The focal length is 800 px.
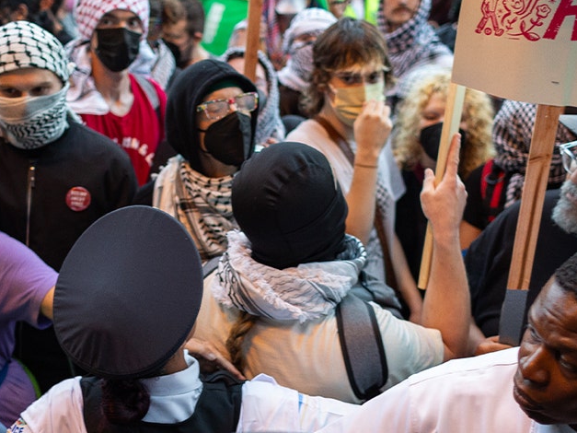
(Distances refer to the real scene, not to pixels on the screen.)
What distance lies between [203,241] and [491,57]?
4.17 feet

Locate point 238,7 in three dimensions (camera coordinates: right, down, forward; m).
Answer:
(-0.51, -2.14, 8.13)

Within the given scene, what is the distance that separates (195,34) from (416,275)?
3085mm

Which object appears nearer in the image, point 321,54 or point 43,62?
point 43,62

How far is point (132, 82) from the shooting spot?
463 centimetres

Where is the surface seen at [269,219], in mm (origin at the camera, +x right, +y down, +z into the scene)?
(-53, 8, 2139)

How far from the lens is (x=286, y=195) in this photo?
6.96 ft

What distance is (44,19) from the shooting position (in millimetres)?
5900

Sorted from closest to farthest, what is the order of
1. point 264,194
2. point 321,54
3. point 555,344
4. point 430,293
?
point 555,344 → point 264,194 → point 430,293 → point 321,54

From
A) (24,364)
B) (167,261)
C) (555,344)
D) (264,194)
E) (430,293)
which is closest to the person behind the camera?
(555,344)

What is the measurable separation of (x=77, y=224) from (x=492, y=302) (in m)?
1.64

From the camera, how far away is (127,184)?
10.9 feet

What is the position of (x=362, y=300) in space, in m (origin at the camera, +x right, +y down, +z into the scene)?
(0.21, 0.24, 2.30)

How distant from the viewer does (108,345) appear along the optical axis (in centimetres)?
169

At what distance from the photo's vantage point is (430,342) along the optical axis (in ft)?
7.66

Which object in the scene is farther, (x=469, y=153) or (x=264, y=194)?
(x=469, y=153)

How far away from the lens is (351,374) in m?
2.17

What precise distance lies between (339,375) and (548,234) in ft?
3.74

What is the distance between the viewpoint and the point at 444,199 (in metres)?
2.60

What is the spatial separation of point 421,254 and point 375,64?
3.32 ft

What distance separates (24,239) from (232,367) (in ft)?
4.64

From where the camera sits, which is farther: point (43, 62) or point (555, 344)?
point (43, 62)

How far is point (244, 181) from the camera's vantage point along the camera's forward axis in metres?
2.19
